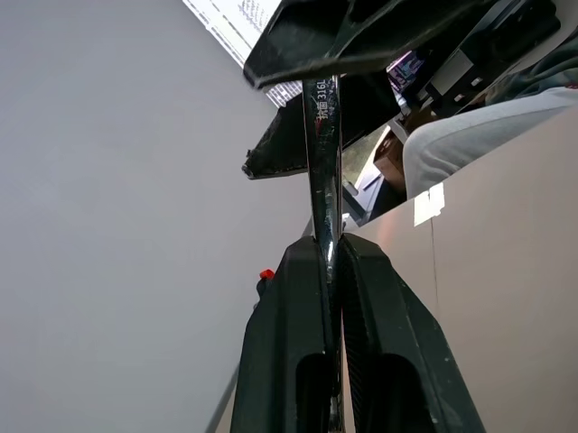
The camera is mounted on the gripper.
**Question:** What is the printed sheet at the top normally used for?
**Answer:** Showing written information

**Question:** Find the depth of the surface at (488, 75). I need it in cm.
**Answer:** 12.4

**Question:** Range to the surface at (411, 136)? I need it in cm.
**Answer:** 82.1

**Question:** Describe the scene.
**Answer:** Black gripper fingers hold a slim, shiny metal object upright in the middle of the view. A plain grey surface fills the left side and a beige surface lies to the lower right. Toward the top right there is a cluttered background with a printed sheet, dark equipment and someone's light-coloured clothing.

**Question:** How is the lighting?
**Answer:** The light is fairly dim and soft, with bright reflections on the shiny metal.

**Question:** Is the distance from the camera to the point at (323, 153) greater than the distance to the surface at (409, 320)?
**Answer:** Yes.

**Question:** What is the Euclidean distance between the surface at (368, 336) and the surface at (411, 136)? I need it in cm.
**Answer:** 82.7

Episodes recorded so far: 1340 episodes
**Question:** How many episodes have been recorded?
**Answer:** 1340 episodes have been recorded so far.

